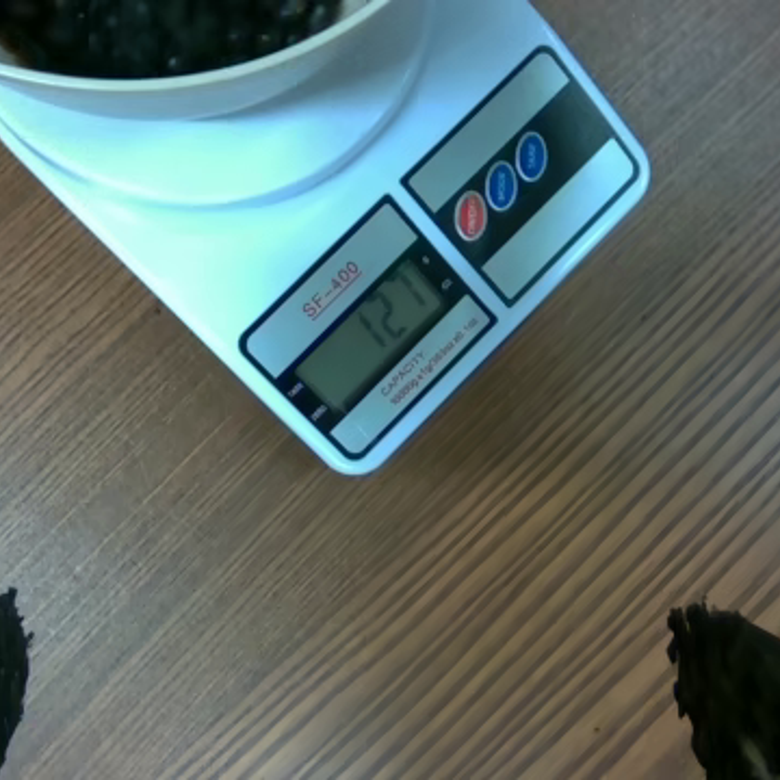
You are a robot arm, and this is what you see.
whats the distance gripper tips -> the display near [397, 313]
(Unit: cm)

Roughly 14.5 cm.

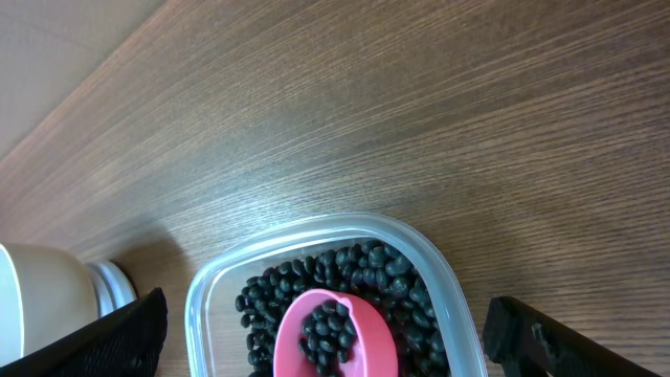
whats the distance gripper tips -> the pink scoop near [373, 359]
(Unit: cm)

Roughly 7.8 cm.

